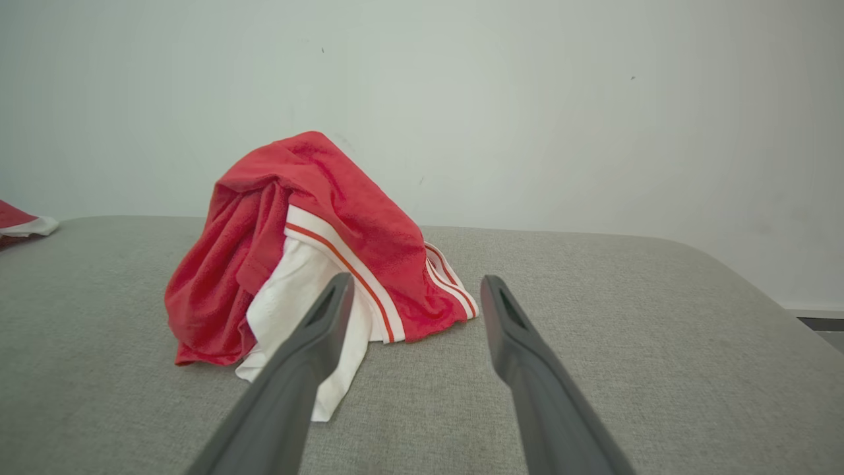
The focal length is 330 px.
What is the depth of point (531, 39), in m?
0.53
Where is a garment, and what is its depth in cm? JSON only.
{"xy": [306, 223], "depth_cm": 19.0}
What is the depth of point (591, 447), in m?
0.06
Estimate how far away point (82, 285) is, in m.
0.30
